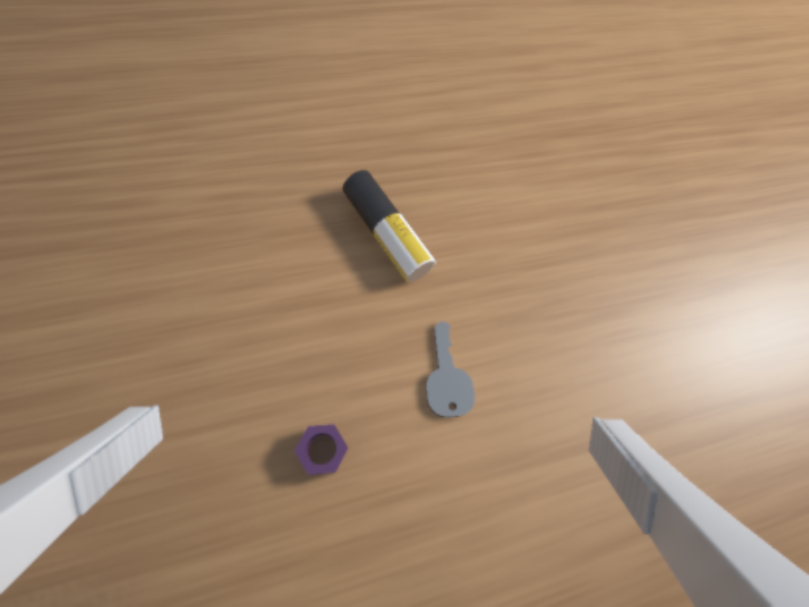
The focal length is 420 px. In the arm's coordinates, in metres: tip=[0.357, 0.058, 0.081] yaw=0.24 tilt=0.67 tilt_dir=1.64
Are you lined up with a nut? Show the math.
Nut: pixel (308, 437)
Going straight down, the gripper lands at: (362, 453)
Error right in the picture ≈ -0.023 m
Error up in the picture ≈ 0.006 m
Picture right, in the arm's axes = (cos(yaw), sin(yaw)) = (cos(0.24), sin(0.24)) = (0.971, 0.238)
Picture up, in the arm's axes = (-sin(yaw), cos(yaw)) = (-0.238, 0.971)
Move = error right × picture right + error up × picture up = -0.023 × (0.971, 0.238) + 0.006 × (-0.238, 0.971) = (-0.024, 0.000) m
Target = tip + move = (0.357, 0.058) + (-0.024, 0.000) = (0.333, 0.058) m
Distance to move = √((-0.024)² + 0.000²) = 0.024 m
Lined up (within 0.02 m)? 0.024 ≥ 0.02, so no
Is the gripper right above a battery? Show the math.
Battery: pixel (387, 226)
Going straight down, the gripper lands at: (362, 453)
Error right in the picture ≈ 0.005 m
Error up in the picture ≈ 0.109 m
Picture right, in the arm's axes = (cos(yaw), sin(yaw)) = (cos(0.24), sin(0.24)) = (0.971, 0.238)
Picture up, in the arm's axes = (-sin(yaw), cos(yaw)) = (-0.238, 0.971)
Move = error right × picture right + error up × picture up = 0.005 × (0.971, 0.238) + 0.109 × (-0.238, 0.971) = (-0.021, 0.107) m
Target = tip + move = (0.357, 0.058) + (-0.021, 0.107) = (0.336, 0.165) m
Distance to move = √((-0.021)² + 0.107²) = 0.109 m
Lined up (within 0.02 m)? 0.109 ≥ 0.02, so no
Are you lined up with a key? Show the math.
Key: pixel (447, 380)
Going straight down, the gripper lands at: (362, 453)
Error right in the picture ≈ 0.038 m
Error up in the picture ≈ 0.035 m
Picture right, in the arm's axes = (cos(yaw), sin(yaw)) = (cos(0.24), sin(0.24)) = (0.971, 0.238)
Picture up, in the arm's axes = (-sin(yaw), cos(yaw)) = (-0.238, 0.971)
Move = error right × picture right + error up × picture up = 0.038 × (0.971, 0.238) + 0.035 × (-0.238, 0.971) = (0.029, 0.043) m
Target = tip + move = (0.357, 0.058) + (0.029, 0.043) = (0.386, 0.101) m
Distance to move = √(0.029² + 0.043²) = 0.052 m
Lined up (within 0.02 m)? 0.052 ≥ 0.02, so no
